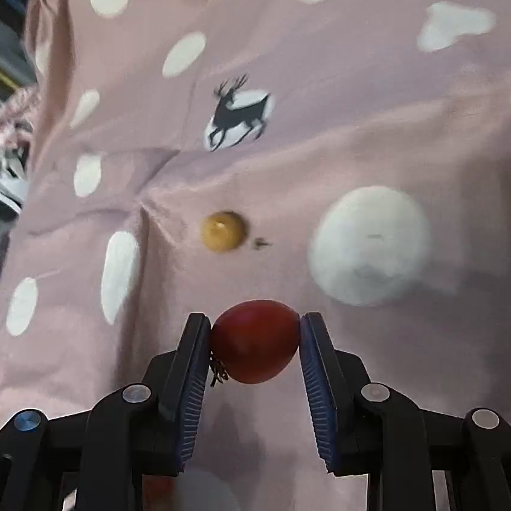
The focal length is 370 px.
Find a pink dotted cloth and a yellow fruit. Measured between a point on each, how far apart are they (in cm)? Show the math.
Pink dotted cloth: pixel (410, 116), depth ≈ 19.1 cm
Yellow fruit: pixel (223, 231), depth ≈ 23.7 cm
Gap in the image plane ≈ 12.6 cm
Depth gap = 23.7 − 19.1 = 4.6 cm
Straight-line distance = √(gap in the image plane² + depth gap²) = √(12.6² + 4.6²) = 13.4 cm
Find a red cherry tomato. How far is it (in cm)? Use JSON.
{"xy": [254, 342], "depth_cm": 10.9}
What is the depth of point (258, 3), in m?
0.359
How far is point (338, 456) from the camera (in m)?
0.065
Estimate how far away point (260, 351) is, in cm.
10.9
